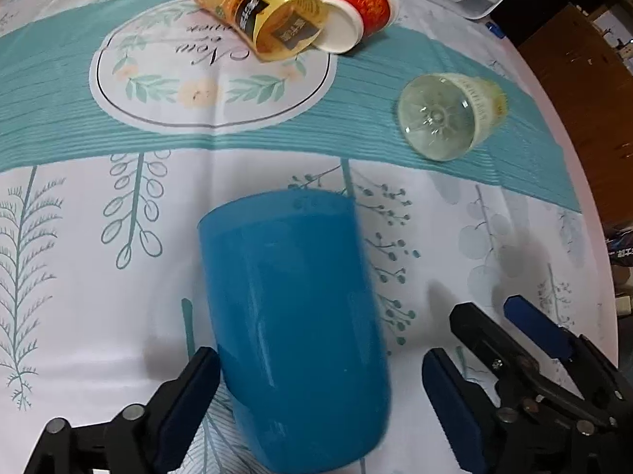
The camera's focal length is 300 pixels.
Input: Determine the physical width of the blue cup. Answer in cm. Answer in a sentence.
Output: That'd be about 6.2 cm.
